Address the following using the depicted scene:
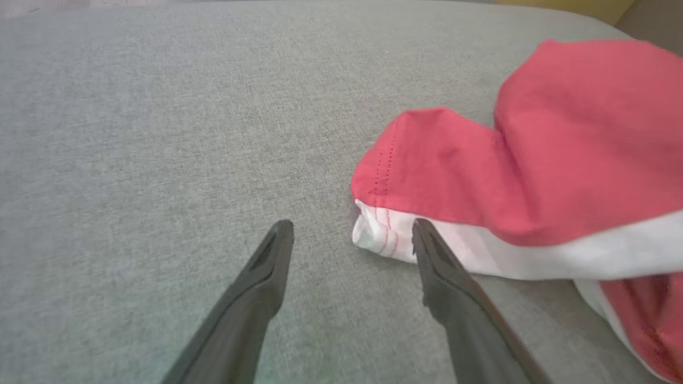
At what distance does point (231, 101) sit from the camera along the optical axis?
16.5 cm

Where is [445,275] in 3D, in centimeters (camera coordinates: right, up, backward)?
(2.7, -2.2, -7.7)

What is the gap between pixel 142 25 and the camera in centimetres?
21.0

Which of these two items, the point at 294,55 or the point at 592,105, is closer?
the point at 592,105

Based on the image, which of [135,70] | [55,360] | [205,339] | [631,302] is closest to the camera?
[205,339]

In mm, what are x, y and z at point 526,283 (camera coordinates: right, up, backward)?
(83, -41, -129)

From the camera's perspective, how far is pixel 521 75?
13.1cm

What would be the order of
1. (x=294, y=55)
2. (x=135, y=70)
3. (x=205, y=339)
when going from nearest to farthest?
1. (x=205, y=339)
2. (x=135, y=70)
3. (x=294, y=55)

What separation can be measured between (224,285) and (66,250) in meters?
0.060

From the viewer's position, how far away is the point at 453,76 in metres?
0.212

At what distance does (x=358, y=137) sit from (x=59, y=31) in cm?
21.2

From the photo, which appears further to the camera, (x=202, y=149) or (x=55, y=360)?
(x=202, y=149)

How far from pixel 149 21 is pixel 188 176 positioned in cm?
15.9

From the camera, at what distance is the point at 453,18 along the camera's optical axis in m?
0.292

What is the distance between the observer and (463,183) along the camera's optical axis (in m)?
0.127

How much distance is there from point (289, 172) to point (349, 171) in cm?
2.9

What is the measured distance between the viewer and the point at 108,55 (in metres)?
0.180

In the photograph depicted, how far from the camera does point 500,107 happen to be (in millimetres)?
135

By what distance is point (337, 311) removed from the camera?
110mm

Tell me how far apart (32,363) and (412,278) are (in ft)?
0.432

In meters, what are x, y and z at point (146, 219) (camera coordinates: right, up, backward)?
(-0.077, -0.011, -0.119)

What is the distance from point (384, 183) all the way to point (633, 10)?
863 mm

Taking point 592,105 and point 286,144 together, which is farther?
point 286,144
